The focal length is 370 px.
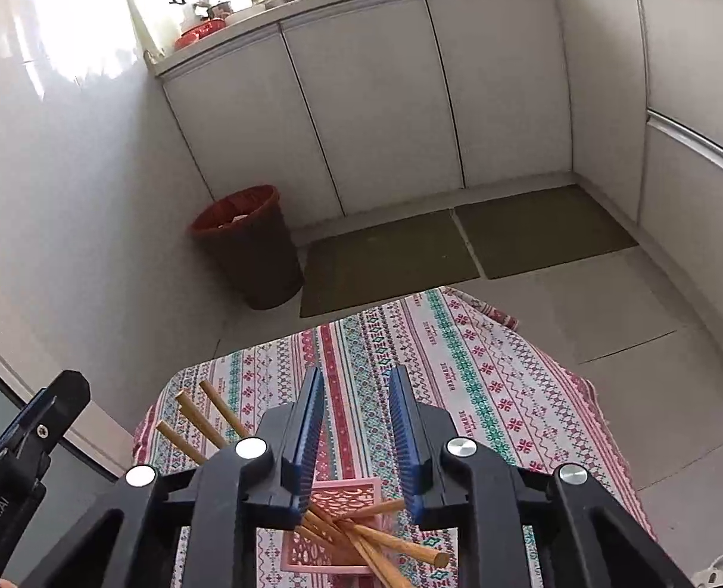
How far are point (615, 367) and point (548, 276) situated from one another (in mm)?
317

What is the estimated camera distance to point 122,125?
67.9 cm

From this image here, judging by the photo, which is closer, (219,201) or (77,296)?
(77,296)

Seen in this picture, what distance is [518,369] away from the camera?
1.346 feet

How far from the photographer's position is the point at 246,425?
0.438 metres

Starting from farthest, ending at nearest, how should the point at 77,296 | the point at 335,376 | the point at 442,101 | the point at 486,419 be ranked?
the point at 442,101
the point at 77,296
the point at 335,376
the point at 486,419

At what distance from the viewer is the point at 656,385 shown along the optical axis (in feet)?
1.757

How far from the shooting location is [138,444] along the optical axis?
44.6 centimetres

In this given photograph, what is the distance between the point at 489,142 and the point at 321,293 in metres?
0.684

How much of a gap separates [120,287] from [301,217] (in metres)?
0.660

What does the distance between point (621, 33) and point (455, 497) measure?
96.9cm

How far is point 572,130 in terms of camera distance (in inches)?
37.78

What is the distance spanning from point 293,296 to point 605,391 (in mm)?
854

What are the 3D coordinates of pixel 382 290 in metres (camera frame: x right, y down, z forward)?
(0.057, -0.010, 0.983)

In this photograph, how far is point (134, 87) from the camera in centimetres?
72.1

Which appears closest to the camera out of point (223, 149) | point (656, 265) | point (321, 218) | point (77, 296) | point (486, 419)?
point (486, 419)

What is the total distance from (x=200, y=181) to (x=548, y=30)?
116.9 centimetres

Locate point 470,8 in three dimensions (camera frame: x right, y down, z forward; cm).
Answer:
(30.0, -77.4, 73.9)

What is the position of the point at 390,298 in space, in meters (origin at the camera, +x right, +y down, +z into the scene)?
(0.076, 0.011, 0.952)

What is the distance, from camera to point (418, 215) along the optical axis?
1.194m

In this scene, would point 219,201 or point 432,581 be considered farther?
point 219,201

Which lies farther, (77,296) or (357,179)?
(357,179)

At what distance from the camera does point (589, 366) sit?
630 millimetres
